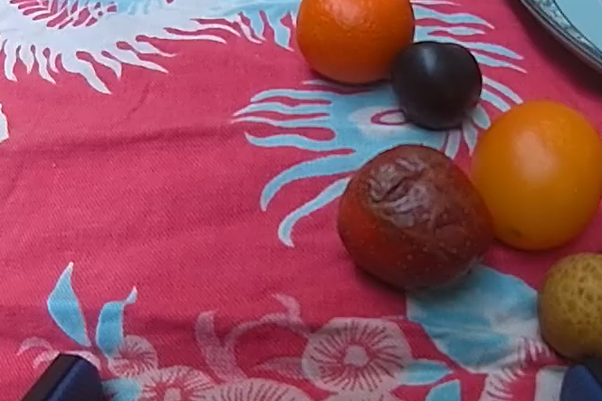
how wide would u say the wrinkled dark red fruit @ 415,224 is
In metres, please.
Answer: Maybe 0.030m.
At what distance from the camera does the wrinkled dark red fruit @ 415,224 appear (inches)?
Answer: Its depth is about 4.3in.
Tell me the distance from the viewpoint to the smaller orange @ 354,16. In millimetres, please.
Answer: Roughly 142mm.
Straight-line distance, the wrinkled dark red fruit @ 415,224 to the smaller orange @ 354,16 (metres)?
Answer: approx 0.065m
